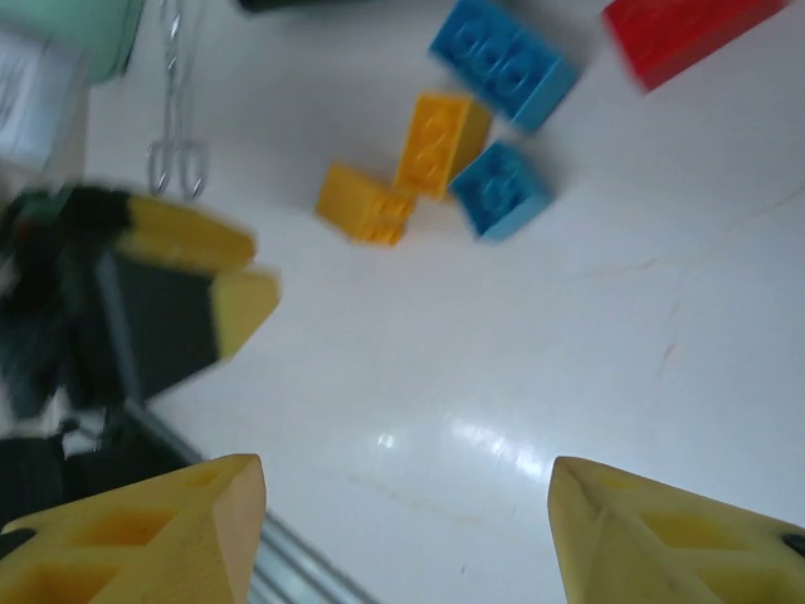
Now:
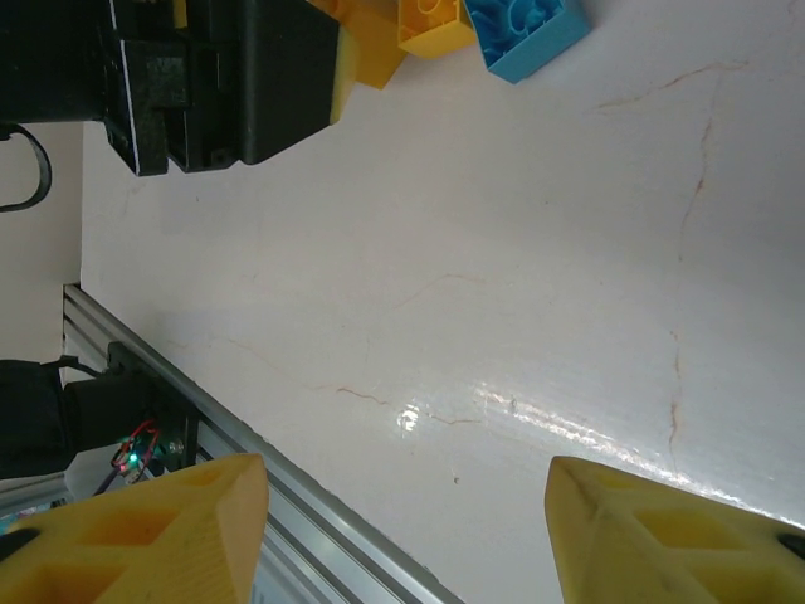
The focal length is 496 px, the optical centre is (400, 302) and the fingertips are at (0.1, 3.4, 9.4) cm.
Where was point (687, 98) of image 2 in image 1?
[651, 280]
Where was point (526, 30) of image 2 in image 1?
[501, 208]
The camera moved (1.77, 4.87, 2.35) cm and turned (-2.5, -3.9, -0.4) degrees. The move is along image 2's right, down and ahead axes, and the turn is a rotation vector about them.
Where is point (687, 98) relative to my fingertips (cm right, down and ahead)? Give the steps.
Match in image 1: (651, 280)
Lens distortion: small
With the camera's turn undone = (651, 280) rotated by (2.5, 3.9, 0.4) degrees = (696, 259)
Disparity in y = 259 - 98 = 161 px
Pixels from centre = 259 - 302 = -43 px
Depth = (focal length * move down - pixels from centre * move ahead) / disparity = (496 * 4.87 - (-43) * 2.35) / 161 = (2415.52 - (-101.05)) / 161 = 2516.57 / 161 = 15.6 cm
Right of the camera = (x - centre x) * depth / focal length = (687 - 400) * 15.6 / 496 = 9.0 cm
Down from the camera = (y - centre y) * depth / focal length = (98 - 302) * 15.6 / 496 = -6.4 cm
Offset = (right, down, depth) - fingertips = (9.0, -6.4, 15.6) - (0.1, 3.4, 9.4) = (8.9, -9.8, 6.2) cm
Between the fingers? no
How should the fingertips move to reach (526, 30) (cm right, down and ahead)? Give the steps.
Match in image 1: (501, 208)
Lens distortion: small
With the camera's turn undone = (501, 208) rotated by (2.5, 3.9, 0.4) degrees = (539, 184)
Disparity in y = 184 - 30 = 154 px
Pixels from centre = 184 - 302 = -118 px
Depth = (focal length * move down - pixels from centre * move ahead) / disparity = (496 * 4.87 - (-118) * 2.35) / 154 = (2415.52 - (-277.3)) / 154 = 2692.82 / 154 = 17.5 cm
Right of the camera = (x - centre x) * depth / focal length = (526 - 400) * 17.5 / 496 = 4.4 cm
Down from the camera = (y - centre y) * depth / focal length = (30 - 302) * 17.5 / 496 = -9.6 cm
Offset = (right, down, depth) - fingertips = (4.4, -9.6, 17.5) - (0.1, 3.4, 9.4) = (4.3, -13.0, 8.1) cm
Between the fingers? no
